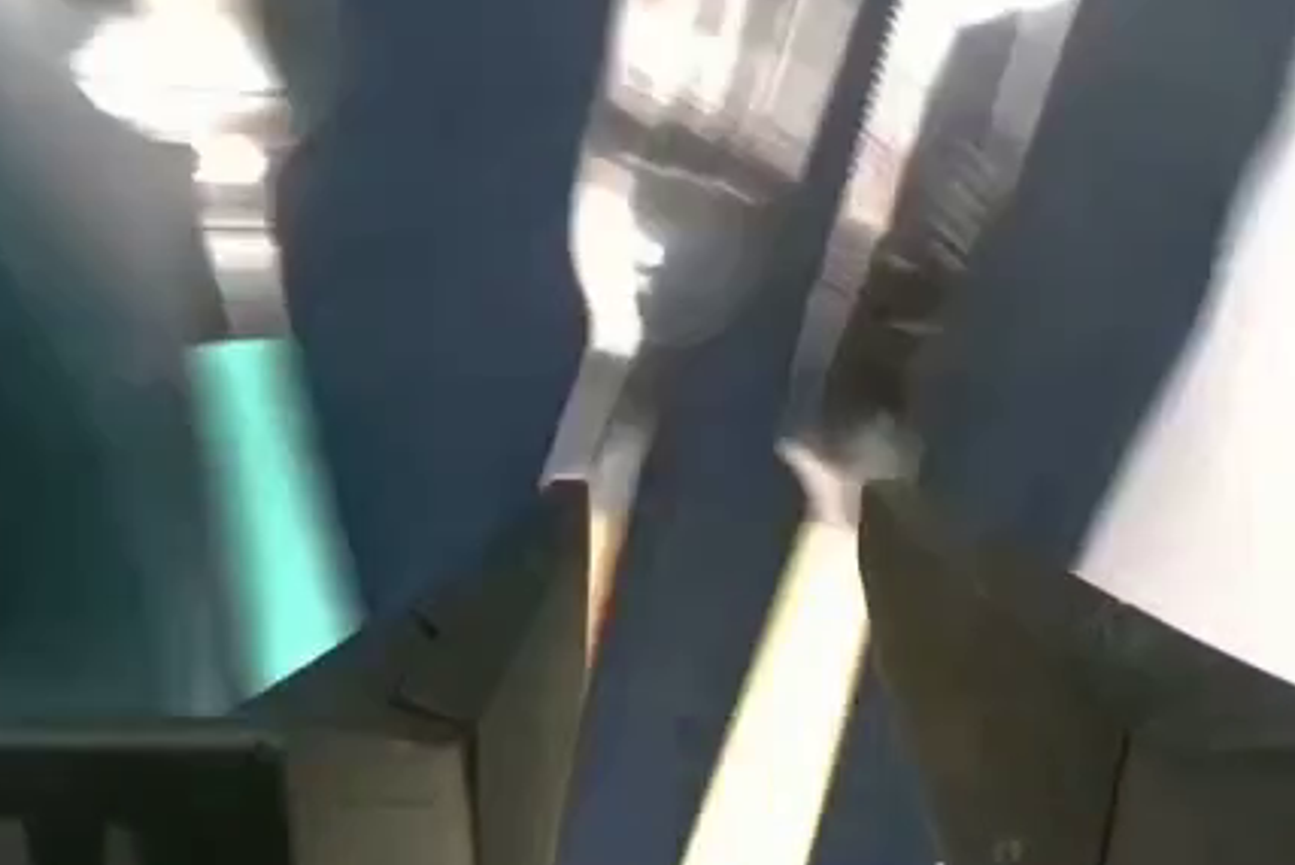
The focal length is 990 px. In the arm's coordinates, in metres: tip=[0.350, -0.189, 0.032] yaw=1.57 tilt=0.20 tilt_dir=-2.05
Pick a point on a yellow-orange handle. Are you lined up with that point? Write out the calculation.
Yellow-orange handle: at (777, 708)
Going straight down, the gripper lands at: (745, 428)
Offset right in the image ≈ 0.007 m
Offset up in the image ≈ -0.042 m
Image right, in the arm's axes = (cos(yaw), sin(yaw)) = (cos(1.57), sin(1.57)) = (0.001, 1.000)
Image up, in the arm's axes = (-sin(yaw), cos(yaw)) = (-1.000, 0.001)
Move = offset right · image right + offset up · image up = 0.007 · (0.001, 1.000) + (-0.042) · (-1.000, 0.001) = (0.042, 0.007) m
Goal = tip + move = (0.350, -0.189) + (0.042, 0.007) = (0.392, -0.182) m
Length of the move = √(0.042² + 0.007²) = 0.043 m
Lined up (within 0.02 m)? 0.043 ≥ 0.02, so no
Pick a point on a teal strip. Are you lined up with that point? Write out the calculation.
Teal strip: at (280, 508)
Going straight down, the gripper lands at: (745, 428)
Offset right in the image ≈ -0.071 m
Offset up in the image ≈ -0.018 m
Image right, in the arm's axes = (cos(yaw), sin(yaw)) = (cos(1.57), sin(1.57)) = (0.001, 1.000)
Image up, in the arm's axes = (-sin(yaw), cos(yaw)) = (-1.000, 0.001)
Move = offset right · image right + offset up · image up = -0.071 · (0.001, 1.000) + (-0.018) · (-1.000, 0.001) = (0.018, -0.071) m
Goal = tip + move = (0.350, -0.189) + (0.018, -0.071) = (0.368, -0.260) m
Length of the move = √(0.018² + (-0.071)²) = 0.073 m
Lined up (within 0.02 m)? 0.073 ≥ 0.02, so no
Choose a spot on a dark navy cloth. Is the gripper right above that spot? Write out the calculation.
Dark navy cloth: at (453, 132)
Going straight down, the gripper lands at: (745, 428)
Offset right in the image ≈ -0.040 m
Offset up in the image ≈ 0.039 m
Image right, in the arm's axes = (cos(yaw), sin(yaw)) = (cos(1.57), sin(1.57)) = (0.001, 1.000)
Image up, in the arm's axes = (-sin(yaw), cos(yaw)) = (-1.000, 0.001)
Move = offset right · image right + offset up · image up = -0.040 · (0.001, 1.000) + 0.039 · (-1.000, 0.001) = (-0.039, -0.040) m
Goal = tip + move = (0.350, -0.189) + (-0.039, -0.040) = (0.311, -0.229) m
Length of the move = √((-0.039)² + (-0.040)²) = 0.056 m
Lined up (within 0.02 m)? 0.056 ≥ 0.02, so no
